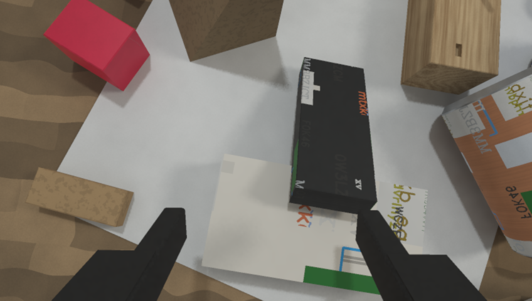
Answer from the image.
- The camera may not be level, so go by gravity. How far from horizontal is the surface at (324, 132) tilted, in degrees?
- 28 degrees
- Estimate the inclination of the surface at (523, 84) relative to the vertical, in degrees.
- 68 degrees
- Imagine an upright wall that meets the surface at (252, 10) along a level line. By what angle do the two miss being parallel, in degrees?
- 0 degrees
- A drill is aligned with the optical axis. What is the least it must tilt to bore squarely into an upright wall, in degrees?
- 80 degrees
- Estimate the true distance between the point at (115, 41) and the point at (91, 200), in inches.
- 4.0 inches
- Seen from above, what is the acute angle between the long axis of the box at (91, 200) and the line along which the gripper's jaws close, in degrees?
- 14 degrees
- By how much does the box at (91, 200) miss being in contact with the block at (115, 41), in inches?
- 2.6 inches
